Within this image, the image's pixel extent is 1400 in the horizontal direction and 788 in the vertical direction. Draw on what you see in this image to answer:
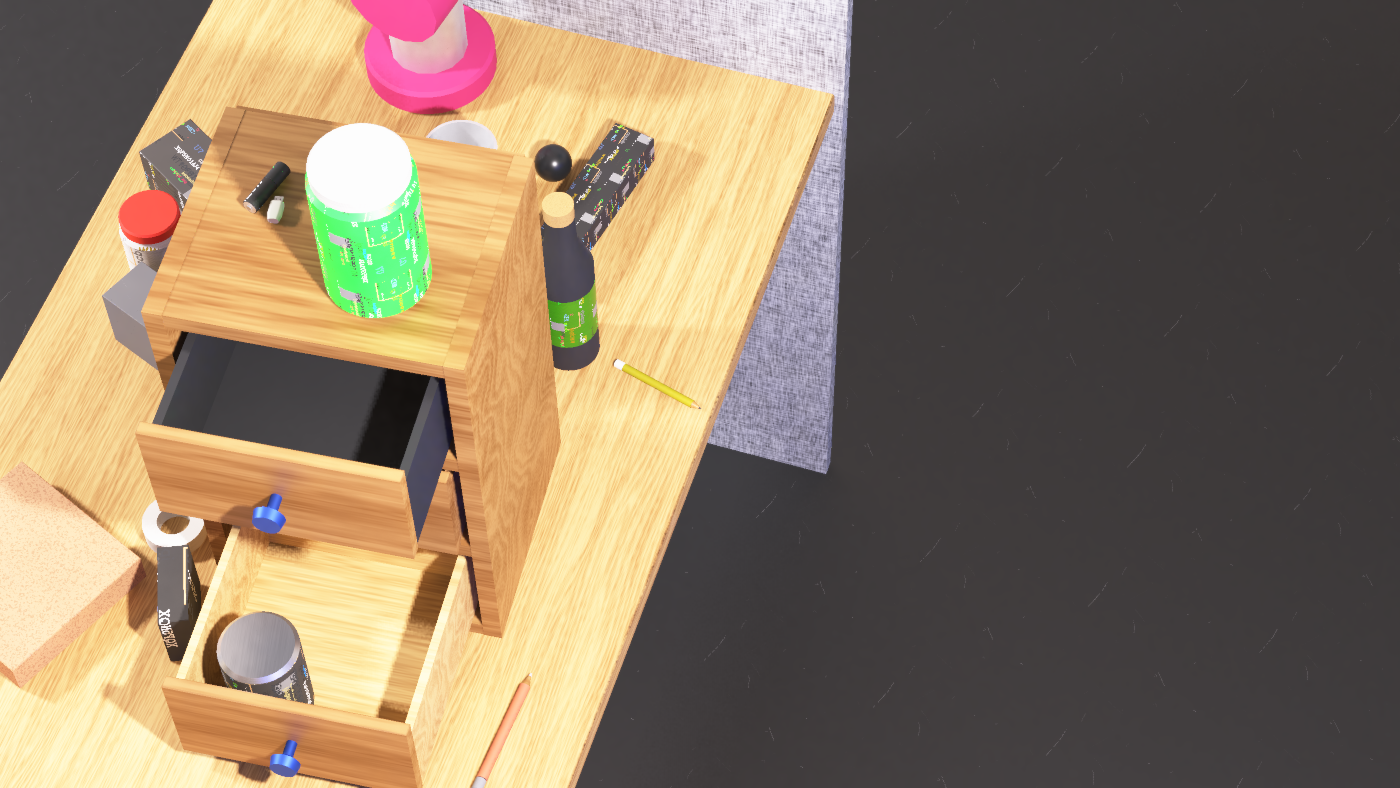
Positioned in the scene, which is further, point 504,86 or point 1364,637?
point 1364,637

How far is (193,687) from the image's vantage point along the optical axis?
8.103 ft

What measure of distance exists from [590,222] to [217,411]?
0.57 metres

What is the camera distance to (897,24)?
407.1cm

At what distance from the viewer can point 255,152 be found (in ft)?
7.94

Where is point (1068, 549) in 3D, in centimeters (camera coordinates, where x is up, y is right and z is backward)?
(-19.7, 46.6, -357.2)

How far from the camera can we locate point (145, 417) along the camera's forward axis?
2.80 m

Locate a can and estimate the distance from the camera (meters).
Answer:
(265,657), 2.496 meters

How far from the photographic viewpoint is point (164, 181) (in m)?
2.89

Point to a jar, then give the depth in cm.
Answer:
(368, 220), 220.6 cm

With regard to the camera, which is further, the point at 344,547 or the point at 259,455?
the point at 344,547

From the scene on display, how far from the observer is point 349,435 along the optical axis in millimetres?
2420

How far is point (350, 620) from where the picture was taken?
264.2 centimetres

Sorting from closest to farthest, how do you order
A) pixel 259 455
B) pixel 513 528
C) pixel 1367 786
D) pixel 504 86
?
pixel 259 455
pixel 513 528
pixel 504 86
pixel 1367 786

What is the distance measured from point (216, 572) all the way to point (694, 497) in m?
1.15

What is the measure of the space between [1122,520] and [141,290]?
54.31 inches

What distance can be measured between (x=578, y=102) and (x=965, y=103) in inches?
43.06

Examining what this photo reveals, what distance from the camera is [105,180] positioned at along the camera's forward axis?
3.93 meters

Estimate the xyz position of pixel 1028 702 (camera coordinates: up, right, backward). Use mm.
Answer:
(-377, 401, -3450)
